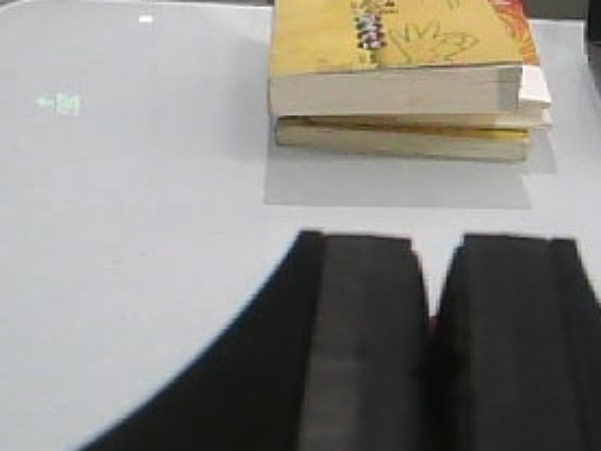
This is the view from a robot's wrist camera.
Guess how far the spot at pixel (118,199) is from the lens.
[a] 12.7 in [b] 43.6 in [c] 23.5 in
c
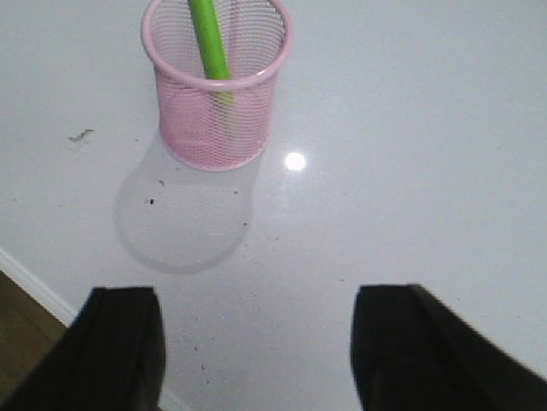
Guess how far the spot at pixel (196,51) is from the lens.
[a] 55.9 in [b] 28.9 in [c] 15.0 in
c
